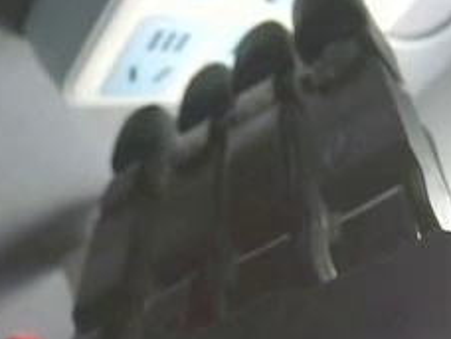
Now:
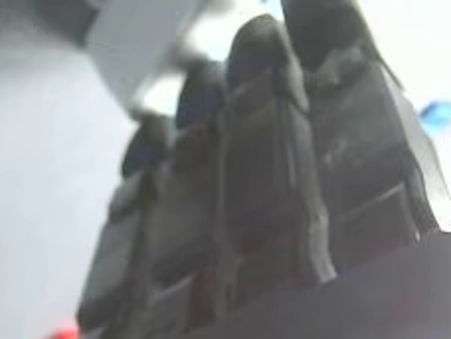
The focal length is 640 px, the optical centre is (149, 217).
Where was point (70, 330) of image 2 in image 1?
[21, 335]
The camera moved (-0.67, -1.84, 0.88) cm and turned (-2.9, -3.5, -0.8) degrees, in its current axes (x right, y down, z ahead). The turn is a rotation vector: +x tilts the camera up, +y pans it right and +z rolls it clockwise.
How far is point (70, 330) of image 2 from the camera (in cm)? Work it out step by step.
In image 1: (21, 335)
Lens distortion: small
Corrected for the turn = (21, 335) rotated by (2.9, 3.5, 0.8) degrees = (61, 299)
Disparity in y = 299 - 330 = -31 px
Pixels from centre = 299 - 217 = 82 px
Depth = (focal length × move down - pixels from centre × move ahead) / disparity = (640 × (-1.84) - 82 × 0.88) / (-31) = (-1177.6 - 72.16) / (-31) = -1249.76 / (-31) = 40.3 cm
